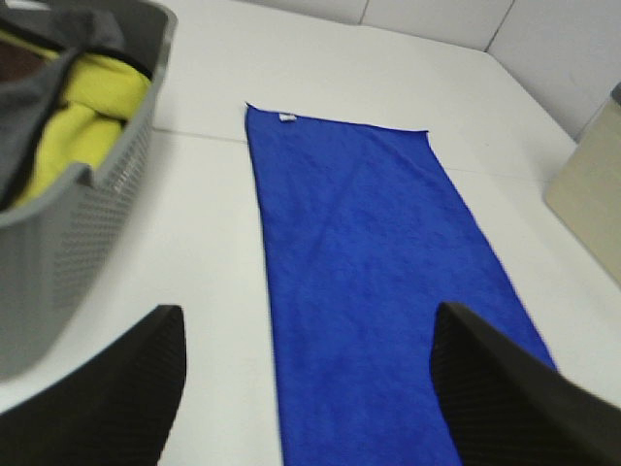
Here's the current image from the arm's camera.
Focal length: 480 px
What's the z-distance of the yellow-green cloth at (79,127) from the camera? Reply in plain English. About 0.432 meters from the camera.
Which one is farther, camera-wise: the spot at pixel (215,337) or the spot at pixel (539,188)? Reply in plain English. The spot at pixel (539,188).
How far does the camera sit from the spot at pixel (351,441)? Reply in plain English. Close to 0.409 meters.
